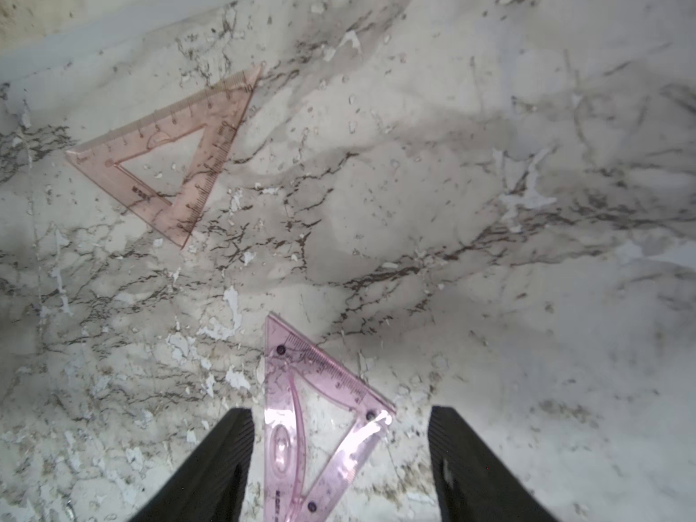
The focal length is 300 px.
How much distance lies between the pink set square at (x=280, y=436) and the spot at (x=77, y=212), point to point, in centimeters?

15.2 cm

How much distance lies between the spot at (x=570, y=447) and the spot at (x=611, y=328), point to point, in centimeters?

4.4 cm

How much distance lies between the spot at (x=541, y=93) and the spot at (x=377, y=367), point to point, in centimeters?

11.5 cm

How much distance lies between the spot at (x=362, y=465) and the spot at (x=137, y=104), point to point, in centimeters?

19.1 cm

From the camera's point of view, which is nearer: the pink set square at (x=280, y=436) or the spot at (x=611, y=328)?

The spot at (x=611, y=328)

